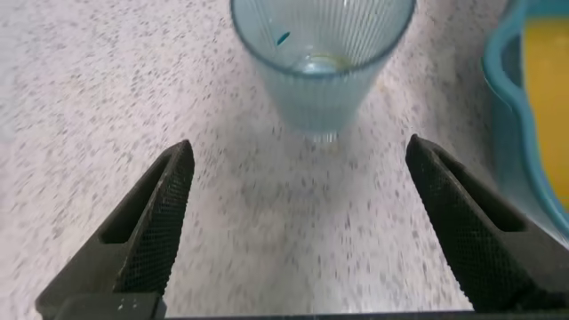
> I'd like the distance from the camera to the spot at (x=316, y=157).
22.4 cm
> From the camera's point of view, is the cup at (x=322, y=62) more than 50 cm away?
no
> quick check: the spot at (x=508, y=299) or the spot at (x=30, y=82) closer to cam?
the spot at (x=508, y=299)
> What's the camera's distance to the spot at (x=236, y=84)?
24.5 cm
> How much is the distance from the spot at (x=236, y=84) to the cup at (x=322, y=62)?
7.4 cm
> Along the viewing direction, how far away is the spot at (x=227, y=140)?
23.5 cm
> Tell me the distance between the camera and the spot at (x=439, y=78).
22.5 cm
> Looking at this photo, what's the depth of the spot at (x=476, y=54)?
22.6 cm
